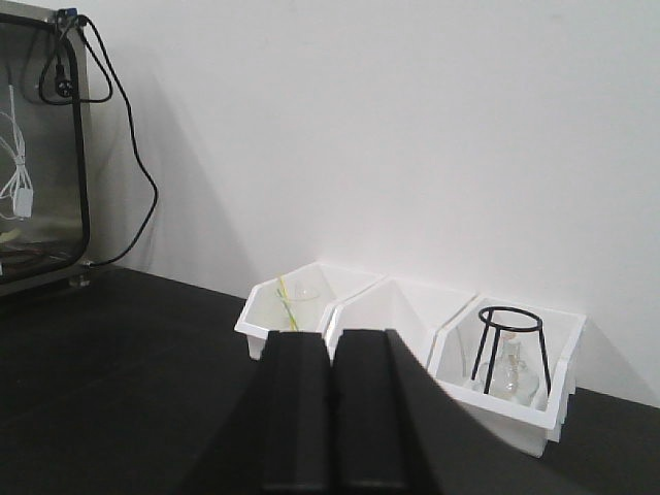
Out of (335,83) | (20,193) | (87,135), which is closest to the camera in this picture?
(335,83)

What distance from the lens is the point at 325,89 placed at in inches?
36.62

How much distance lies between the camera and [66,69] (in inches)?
41.50

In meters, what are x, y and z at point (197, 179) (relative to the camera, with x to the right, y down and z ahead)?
(-0.295, -0.113, 1.134)

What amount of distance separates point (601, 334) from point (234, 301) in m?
0.70

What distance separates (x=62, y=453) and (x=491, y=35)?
80.1 cm

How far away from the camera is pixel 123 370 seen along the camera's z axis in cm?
81.6

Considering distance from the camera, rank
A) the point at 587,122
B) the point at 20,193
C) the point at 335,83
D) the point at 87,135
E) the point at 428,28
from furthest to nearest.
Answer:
1. the point at 87,135
2. the point at 20,193
3. the point at 335,83
4. the point at 428,28
5. the point at 587,122

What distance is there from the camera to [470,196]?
2.689 feet

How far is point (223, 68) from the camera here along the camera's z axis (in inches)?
41.21

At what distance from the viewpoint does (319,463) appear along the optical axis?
7.4 centimetres

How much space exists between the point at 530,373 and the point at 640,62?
17.13 inches

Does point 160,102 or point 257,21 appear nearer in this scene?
point 257,21

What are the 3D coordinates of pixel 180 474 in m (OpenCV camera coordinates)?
(-0.169, 0.276, 0.581)

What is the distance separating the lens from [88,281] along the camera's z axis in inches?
46.60

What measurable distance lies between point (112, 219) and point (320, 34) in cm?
71.9

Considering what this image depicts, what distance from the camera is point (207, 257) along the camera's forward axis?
115.7 centimetres

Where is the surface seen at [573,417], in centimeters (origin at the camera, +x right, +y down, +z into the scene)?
(34.3, 26.4, 72.8)

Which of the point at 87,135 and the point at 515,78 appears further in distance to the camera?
the point at 87,135

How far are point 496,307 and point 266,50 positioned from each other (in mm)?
631

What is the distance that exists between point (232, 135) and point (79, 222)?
1.289 feet

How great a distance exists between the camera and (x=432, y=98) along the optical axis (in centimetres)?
82.8

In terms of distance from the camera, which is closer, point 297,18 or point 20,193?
point 297,18
